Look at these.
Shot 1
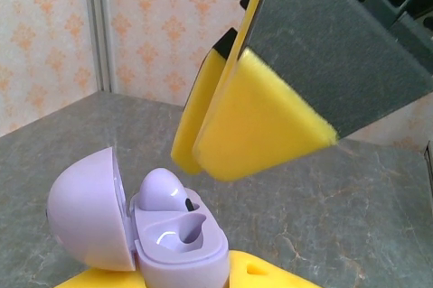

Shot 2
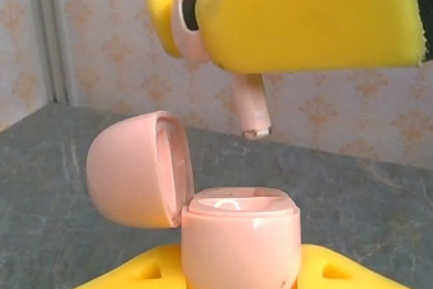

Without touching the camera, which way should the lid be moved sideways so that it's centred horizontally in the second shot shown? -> right
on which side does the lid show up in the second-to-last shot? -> left
